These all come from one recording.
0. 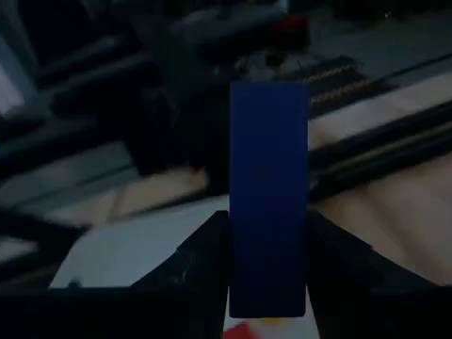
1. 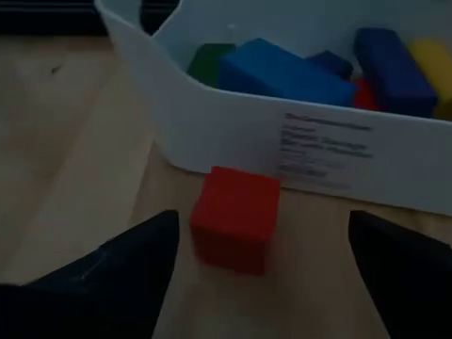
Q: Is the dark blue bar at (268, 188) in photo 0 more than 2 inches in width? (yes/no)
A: No
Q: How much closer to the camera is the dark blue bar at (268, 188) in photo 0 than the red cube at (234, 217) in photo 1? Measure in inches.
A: 1 inch
